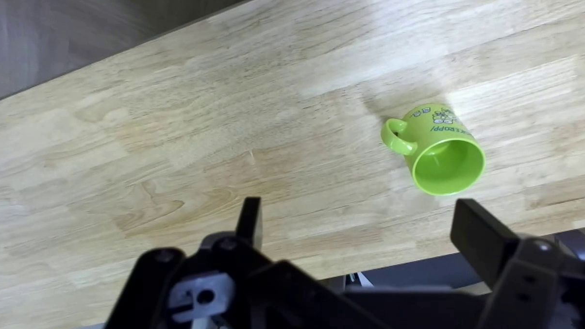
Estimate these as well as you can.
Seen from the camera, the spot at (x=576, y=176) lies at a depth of 54.6 centimeters.
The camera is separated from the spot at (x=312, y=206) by 59.8 centimeters.
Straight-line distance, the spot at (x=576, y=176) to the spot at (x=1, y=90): 164.5 centimeters.
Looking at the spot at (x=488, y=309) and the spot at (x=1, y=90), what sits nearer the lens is the spot at (x=488, y=309).
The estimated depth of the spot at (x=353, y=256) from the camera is 66.6 centimeters.
